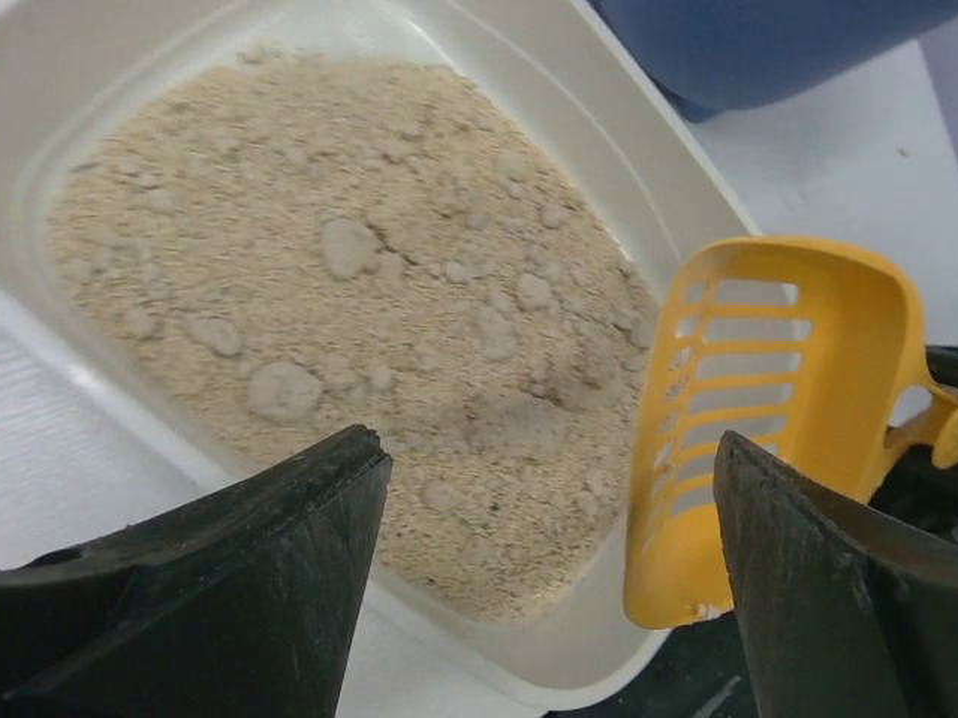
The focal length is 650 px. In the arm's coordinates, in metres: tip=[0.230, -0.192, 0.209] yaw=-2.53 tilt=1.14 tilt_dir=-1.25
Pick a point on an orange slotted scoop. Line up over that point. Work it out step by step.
Orange slotted scoop: at (788, 358)
Going straight down, the gripper lands at: (354, 458)
Gap right in the picture ≈ 0.094 m
Gap up in the picture ≈ 0.030 m
Picture right, in the arm's axes = (cos(yaw), sin(yaw)) = (cos(-2.53), sin(-2.53)) = (-0.819, -0.574)
Picture up, in the arm's axes = (-sin(yaw), cos(yaw)) = (0.574, -0.819)
Move = gap right * picture right + gap up * picture up = 0.094 * (-0.819, -0.574) + 0.030 * (0.574, -0.819) = (-0.060, -0.079) m
New position = tip + move = (0.230, -0.192) + (-0.060, -0.079) = (0.170, -0.271) m
Distance to move = sqrt((-0.060)^2 + (-0.079)^2) = 0.099 m
Already lined up (within 0.02 m)? 0.099 >= 0.02, so no
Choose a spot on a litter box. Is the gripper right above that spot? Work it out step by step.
Litter box: at (65, 63)
Going straight down, the gripper lands at: (354, 458)
Gap right in the picture ≈ -0.125 m
Gap up in the picture ≈ 0.149 m
Picture right, in the arm's axes = (cos(yaw), sin(yaw)) = (cos(-2.53), sin(-2.53)) = (-0.819, -0.574)
Picture up, in the arm's axes = (-sin(yaw), cos(yaw)) = (0.574, -0.819)
Move = gap right * picture right + gap up * picture up = -0.125 * (-0.819, -0.574) + 0.149 * (0.574, -0.819) = (0.188, -0.050) m
New position = tip + move = (0.230, -0.192) + (0.188, -0.050) = (0.418, -0.242) m
Distance to move = sqrt(0.188^2 + (-0.050)^2) = 0.195 m
Lined up (within 0.02 m)? 0.195 >= 0.02, so no
